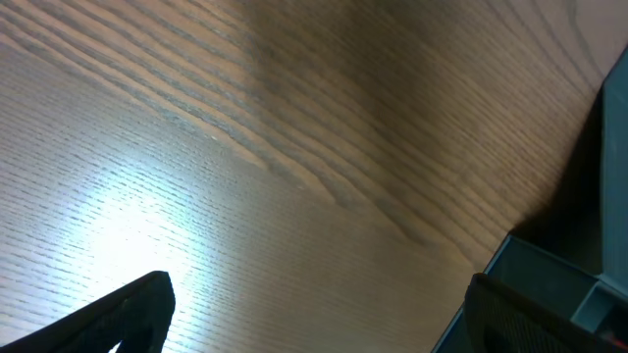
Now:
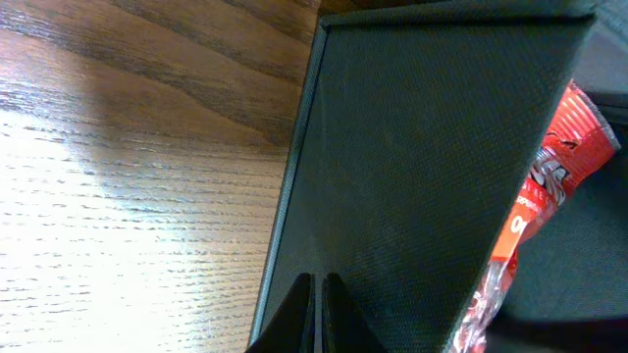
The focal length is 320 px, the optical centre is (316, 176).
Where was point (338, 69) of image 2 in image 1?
[511, 253]
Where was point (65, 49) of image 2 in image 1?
[437, 231]
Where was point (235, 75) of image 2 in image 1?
[473, 244]
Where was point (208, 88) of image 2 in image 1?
[464, 247]
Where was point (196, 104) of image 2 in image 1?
[459, 251]
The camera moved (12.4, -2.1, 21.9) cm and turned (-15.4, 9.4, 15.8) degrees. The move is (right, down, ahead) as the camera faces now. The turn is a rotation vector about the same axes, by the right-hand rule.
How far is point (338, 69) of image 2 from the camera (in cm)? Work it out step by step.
In image 1: (511, 253)
Lens distortion: small
Without the rotation = (511, 253) rotated by (15.4, -9.4, -15.8) degrees = (445, 120)
Shift in x = 445 - 338 = 107 px
Pixels from centre = 445 - 316 = 129 px
Depth = (focal length · move right - pixels from centre · move ahead) / shift = (320 · 12.4 - 129 · 21.9) / 107 = (3968 - 2825.1) / 107 = 1142.9 / 107 = 10.7 cm
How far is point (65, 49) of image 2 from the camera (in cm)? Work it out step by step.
In image 1: (437, 231)
Lens distortion: small
Without the rotation = (437, 231) rotated by (15.4, -9.4, -15.8) degrees = (379, 118)
Shift in x = 379 - 65 = 314 px
Pixels from centre = 379 - 316 = 63 px
Depth = (focal length · move right - pixels from centre · move ahead) / shift = (320 · 12.4 - 63 · 21.9) / 314 = (3968 - 1379.7) / 314 = 2588.3 / 314 = 8.2 cm
